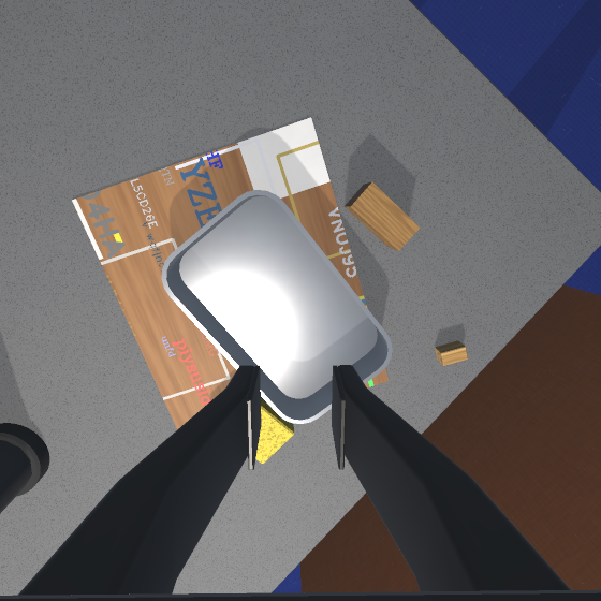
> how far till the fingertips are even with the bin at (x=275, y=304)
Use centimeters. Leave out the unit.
30.3
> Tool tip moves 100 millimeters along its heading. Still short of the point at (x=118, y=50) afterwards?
Yes.
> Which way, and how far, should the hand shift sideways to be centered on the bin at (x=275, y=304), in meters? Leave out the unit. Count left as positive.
0.024
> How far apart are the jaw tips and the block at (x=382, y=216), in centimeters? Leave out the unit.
28.7
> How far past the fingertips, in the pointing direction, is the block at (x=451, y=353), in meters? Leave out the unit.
0.293
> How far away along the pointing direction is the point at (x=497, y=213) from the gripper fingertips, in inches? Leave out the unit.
12.4
